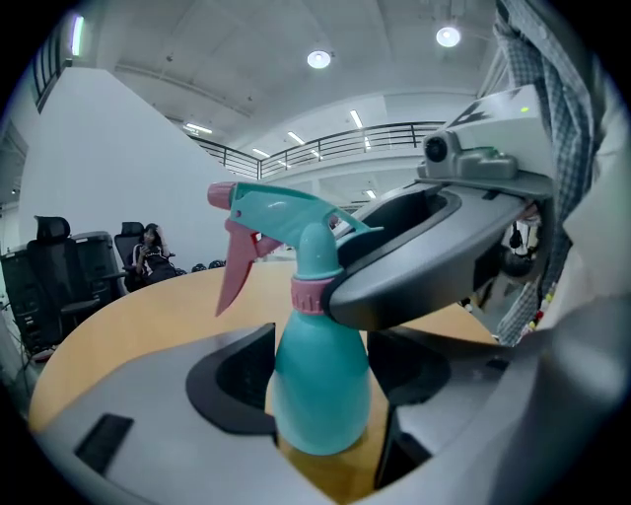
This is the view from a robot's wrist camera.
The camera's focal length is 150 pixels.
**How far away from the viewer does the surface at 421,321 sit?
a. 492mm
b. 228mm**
b.

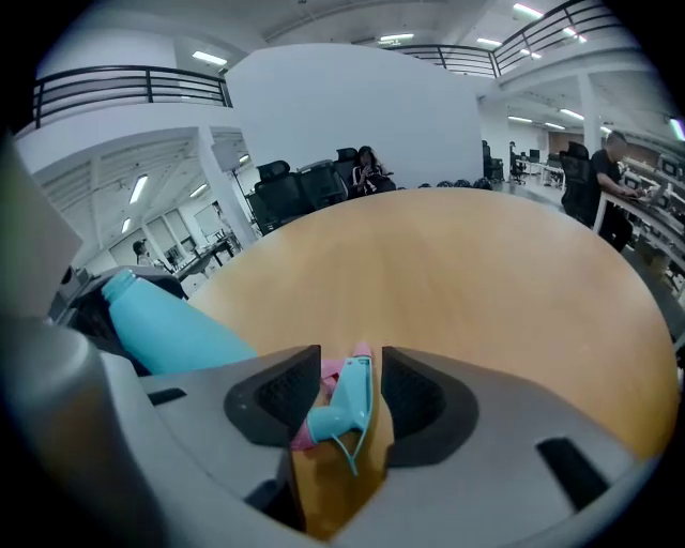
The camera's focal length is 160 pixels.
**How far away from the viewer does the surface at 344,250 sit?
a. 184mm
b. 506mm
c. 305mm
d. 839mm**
c.

